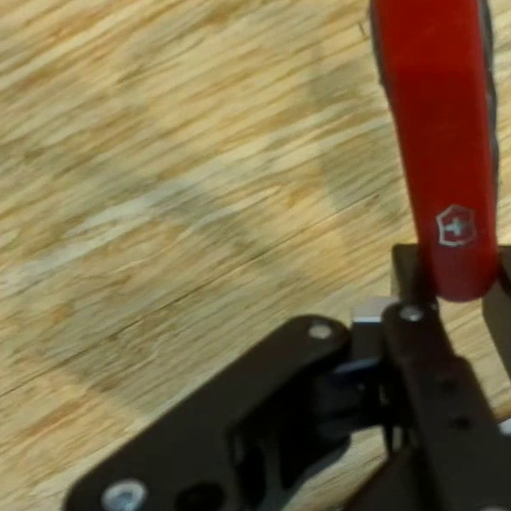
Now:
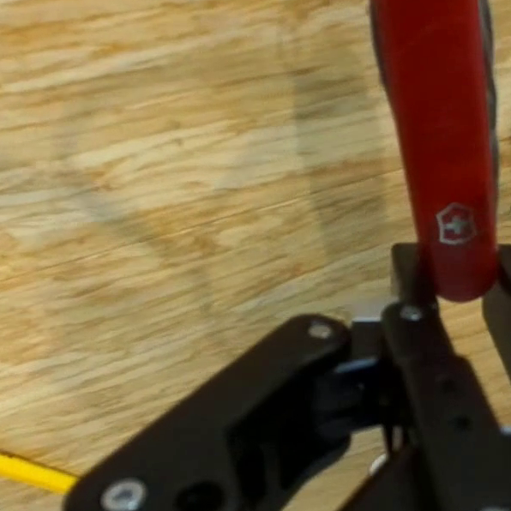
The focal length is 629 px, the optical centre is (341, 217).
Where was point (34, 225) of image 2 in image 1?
out of view
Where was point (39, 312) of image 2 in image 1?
out of view
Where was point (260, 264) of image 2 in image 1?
out of view
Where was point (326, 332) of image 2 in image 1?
on the gripper
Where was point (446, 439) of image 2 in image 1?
on the gripper
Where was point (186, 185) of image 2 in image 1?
out of view
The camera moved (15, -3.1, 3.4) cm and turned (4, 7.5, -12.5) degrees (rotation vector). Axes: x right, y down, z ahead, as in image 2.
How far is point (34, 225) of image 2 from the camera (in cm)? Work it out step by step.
In image 1: out of view, so can't triangulate
Depth ≈ 19.4 cm
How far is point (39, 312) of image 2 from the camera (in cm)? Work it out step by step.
In image 1: out of view, so can't triangulate
Depth ≈ 21.0 cm
